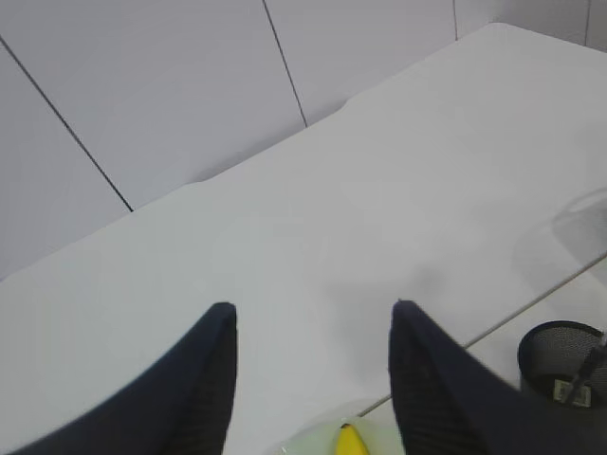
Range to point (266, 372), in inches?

23.2 in

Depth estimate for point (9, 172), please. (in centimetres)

78.9 cm

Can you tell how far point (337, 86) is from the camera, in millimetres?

984 mm

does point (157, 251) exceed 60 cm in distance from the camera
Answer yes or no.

yes

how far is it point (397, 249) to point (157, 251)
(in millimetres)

418 mm

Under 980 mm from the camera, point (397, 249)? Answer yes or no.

yes

